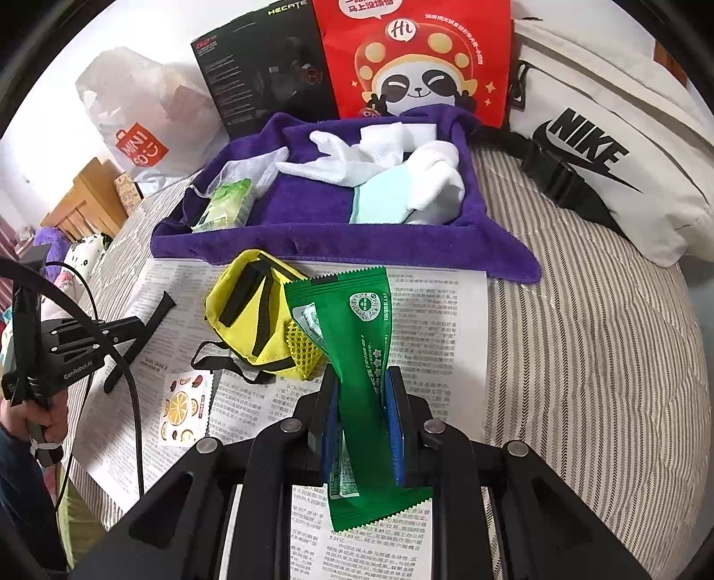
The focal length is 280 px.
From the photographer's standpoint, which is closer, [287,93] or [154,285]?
[154,285]

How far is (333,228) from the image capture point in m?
0.189

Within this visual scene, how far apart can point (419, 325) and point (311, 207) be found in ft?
0.525

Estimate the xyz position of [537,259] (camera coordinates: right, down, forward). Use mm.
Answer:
(131, -32, 176)

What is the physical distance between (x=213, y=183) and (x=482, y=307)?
35.0 centimetres

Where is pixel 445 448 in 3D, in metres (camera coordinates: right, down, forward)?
(0.023, 0.040, 0.066)

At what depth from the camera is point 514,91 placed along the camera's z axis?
0.716 ft

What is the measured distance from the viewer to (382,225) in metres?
0.183

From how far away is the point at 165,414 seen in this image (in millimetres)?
167

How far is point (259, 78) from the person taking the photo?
278 millimetres

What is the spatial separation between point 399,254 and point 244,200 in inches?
6.86

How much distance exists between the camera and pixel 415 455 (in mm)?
66

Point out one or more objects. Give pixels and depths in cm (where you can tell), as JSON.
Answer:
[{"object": "red panda bag", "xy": [415, 58]}, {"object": "cream Nike bag", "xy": [603, 147]}, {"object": "green sachet", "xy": [357, 321], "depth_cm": 12.3}, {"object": "black box", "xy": [263, 63]}]

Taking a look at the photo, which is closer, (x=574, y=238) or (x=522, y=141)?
(x=574, y=238)

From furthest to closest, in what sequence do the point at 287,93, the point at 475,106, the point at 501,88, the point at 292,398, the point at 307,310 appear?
the point at 287,93 → the point at 475,106 → the point at 501,88 → the point at 292,398 → the point at 307,310

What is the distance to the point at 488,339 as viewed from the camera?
0.166 meters

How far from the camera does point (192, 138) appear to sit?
33.5 cm

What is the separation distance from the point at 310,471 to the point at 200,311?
20.7cm
